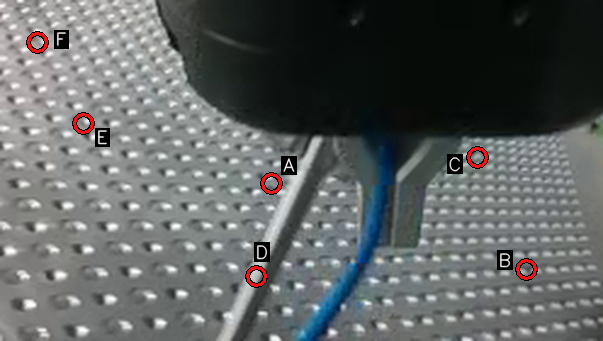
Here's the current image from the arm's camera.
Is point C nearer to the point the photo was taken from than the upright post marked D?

no

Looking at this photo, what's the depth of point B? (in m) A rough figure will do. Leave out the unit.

0.42

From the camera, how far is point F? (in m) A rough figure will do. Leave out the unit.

0.44

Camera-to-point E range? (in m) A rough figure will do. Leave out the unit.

0.38

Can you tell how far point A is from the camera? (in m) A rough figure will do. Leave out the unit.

0.39

